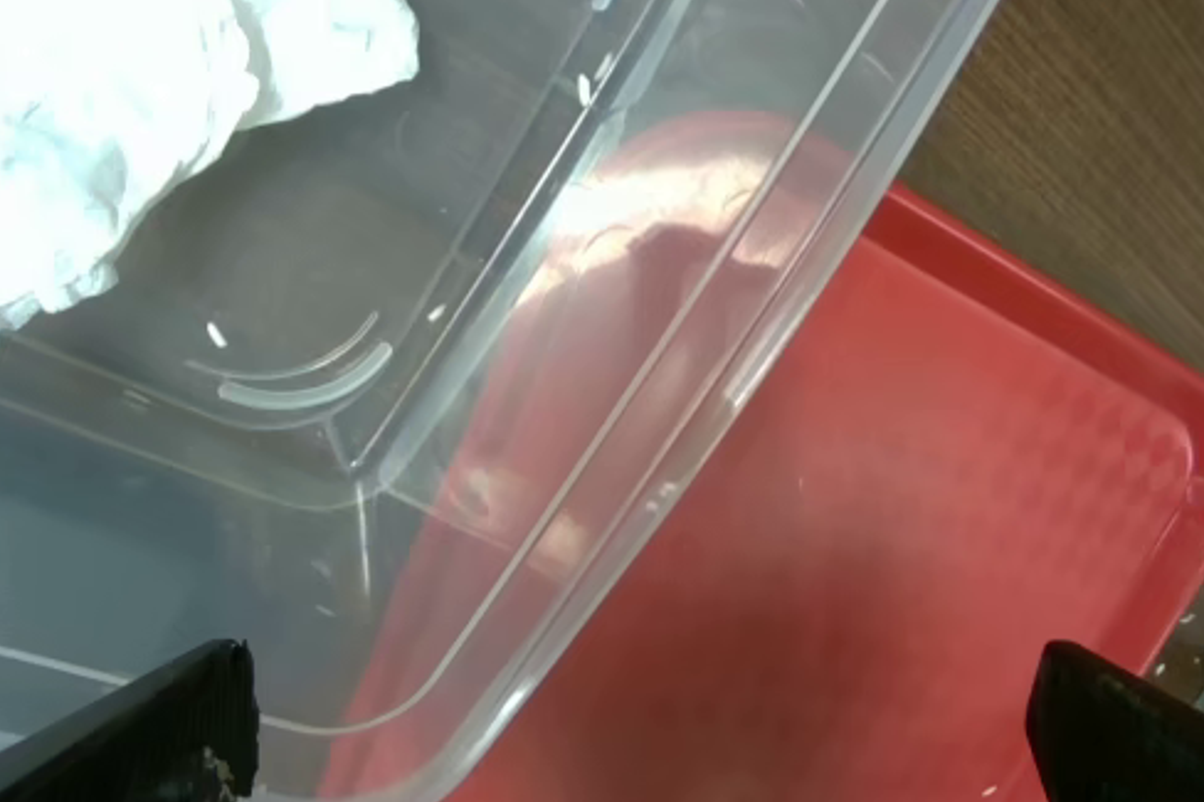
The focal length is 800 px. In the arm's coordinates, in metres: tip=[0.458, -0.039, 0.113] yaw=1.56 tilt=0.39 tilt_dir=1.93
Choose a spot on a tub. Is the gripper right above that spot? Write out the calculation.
Tub: pixel (672, 275)
Going straight down, the gripper lands at: (597, 605)
Error right in the picture ≈ 0.051 m
Error up in the picture ≈ 0.028 m
Picture right, in the arm's axes = (cos(yaw), sin(yaw)) = (cos(1.56), sin(1.56)) = (0.011, 1.000)
Picture up, in the arm's axes = (-sin(yaw), cos(yaw)) = (-1.000, 0.011)
Move = error right × picture right + error up × picture up = 0.051 × (0.011, 1.000) + 0.028 × (-1.000, 0.011) = (-0.027, 0.051) m
New position = tip + move = (0.458, -0.039) + (-0.027, 0.051) = (0.431, 0.012) m
Length of the move = √((-0.027)² + 0.051²) = 0.058 m
Lined up (within 0.02 m)? 0.058 ≥ 0.02, so no
